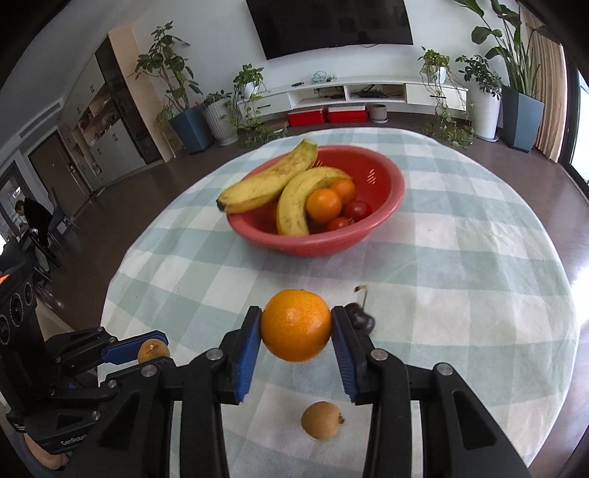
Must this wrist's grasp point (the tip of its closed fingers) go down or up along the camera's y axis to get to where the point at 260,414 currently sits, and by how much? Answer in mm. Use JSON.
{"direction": "down", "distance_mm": 89}

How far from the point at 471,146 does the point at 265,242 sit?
1.853m

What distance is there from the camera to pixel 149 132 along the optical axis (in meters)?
2.140

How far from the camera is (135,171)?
2811 millimetres

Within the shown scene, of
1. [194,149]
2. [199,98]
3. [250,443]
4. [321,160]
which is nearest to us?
[250,443]

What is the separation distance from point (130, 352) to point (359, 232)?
0.201m

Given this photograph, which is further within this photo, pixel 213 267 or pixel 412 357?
pixel 213 267

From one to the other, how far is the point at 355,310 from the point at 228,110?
7.607 ft

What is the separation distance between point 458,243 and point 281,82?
7.443 ft

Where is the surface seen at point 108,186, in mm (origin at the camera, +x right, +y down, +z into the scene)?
(-3880, -1432, 3316)

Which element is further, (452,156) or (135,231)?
(135,231)

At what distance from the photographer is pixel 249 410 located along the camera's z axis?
0.147m

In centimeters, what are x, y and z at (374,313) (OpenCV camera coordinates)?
(6.7, 4.9, 17.8)

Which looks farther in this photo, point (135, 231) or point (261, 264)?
point (135, 231)

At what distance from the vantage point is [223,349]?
3.16 inches

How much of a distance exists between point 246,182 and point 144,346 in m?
0.177

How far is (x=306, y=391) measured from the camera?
0.492 ft

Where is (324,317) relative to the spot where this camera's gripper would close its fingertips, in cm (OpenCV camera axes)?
(1.3, -0.7, -2.5)

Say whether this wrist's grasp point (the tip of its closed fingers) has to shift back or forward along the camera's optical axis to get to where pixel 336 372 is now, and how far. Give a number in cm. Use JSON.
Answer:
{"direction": "forward", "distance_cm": 2.6}

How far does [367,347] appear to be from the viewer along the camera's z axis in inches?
3.12

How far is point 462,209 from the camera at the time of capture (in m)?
0.224

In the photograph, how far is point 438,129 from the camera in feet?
4.269

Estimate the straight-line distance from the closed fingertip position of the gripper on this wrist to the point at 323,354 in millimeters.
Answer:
61

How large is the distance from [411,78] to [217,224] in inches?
78.88

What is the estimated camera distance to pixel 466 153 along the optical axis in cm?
112.1

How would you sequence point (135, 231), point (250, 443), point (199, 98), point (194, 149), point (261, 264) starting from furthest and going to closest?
point (194, 149)
point (199, 98)
point (135, 231)
point (261, 264)
point (250, 443)

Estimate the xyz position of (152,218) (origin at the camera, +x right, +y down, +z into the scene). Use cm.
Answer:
(-114.9, -29.5, 154.3)
